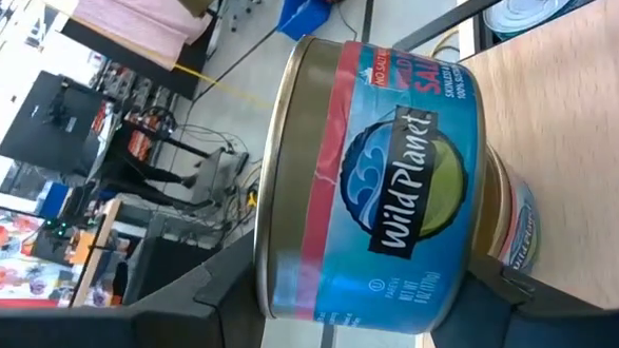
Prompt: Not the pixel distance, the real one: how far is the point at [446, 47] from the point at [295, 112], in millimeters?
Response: 1720 mm

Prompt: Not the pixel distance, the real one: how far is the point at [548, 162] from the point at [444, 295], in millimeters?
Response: 110 mm

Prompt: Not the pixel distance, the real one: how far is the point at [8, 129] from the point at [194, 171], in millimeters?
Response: 1500 mm

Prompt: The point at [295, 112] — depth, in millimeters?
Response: 73 mm

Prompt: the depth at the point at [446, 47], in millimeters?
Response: 1568 mm

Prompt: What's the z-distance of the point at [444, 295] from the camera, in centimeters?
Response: 7.5 cm

